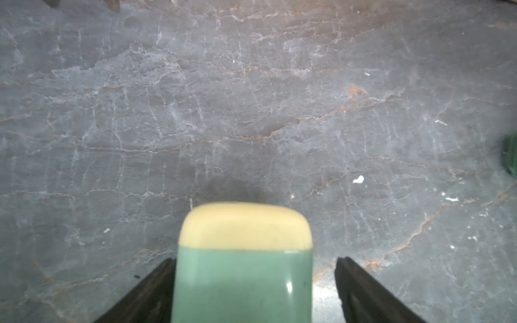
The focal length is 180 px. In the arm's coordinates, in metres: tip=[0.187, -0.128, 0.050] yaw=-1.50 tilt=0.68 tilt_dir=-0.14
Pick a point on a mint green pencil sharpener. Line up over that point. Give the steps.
Mint green pencil sharpener: pixel (242, 279)
Going straight down, the gripper lands at: (256, 265)
Error right in the image ≈ -0.011 m
Error up in the image ≈ 0.006 m (measured in the arm's xy plane; from this camera angle, the point appears below the landing spot)
Image right, in the arm's axes = (cos(yaw), sin(yaw)) = (cos(-1.50), sin(-1.50)) = (0.071, -0.997)
Image up, in the arm's axes = (-sin(yaw), cos(yaw)) = (0.997, 0.071)
Move = error right * image right + error up * image up = -0.011 * (0.071, -0.997) + 0.006 * (0.997, 0.071) = (0.005, 0.011) m
New position = tip + move = (0.187, -0.128) + (0.005, 0.011) = (0.192, -0.117) m
Length of the move = sqrt(0.005^2 + 0.011^2) = 0.012 m
Lined up before the move (within 0.02 m)? 0.012 < 0.02, so yes
